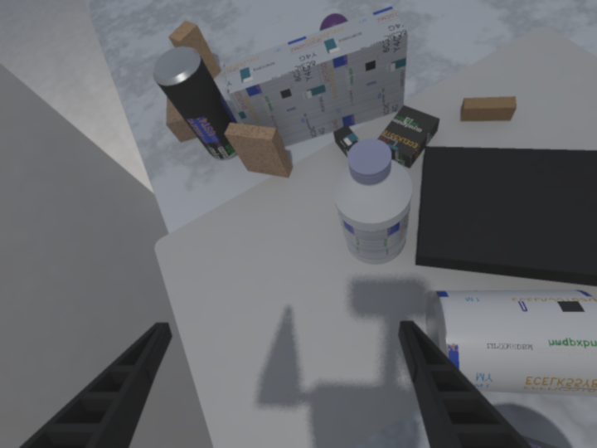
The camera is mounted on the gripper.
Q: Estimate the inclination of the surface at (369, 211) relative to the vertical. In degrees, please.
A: 33
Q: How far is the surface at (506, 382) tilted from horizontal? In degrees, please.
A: 57
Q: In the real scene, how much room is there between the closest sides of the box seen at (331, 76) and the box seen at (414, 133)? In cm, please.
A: 1.1
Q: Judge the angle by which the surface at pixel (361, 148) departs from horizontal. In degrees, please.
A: 0
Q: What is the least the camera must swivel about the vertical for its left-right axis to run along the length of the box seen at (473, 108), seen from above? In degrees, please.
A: 10
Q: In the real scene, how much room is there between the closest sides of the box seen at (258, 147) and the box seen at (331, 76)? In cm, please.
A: 1.1
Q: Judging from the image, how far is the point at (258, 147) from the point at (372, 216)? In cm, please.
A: 17.3
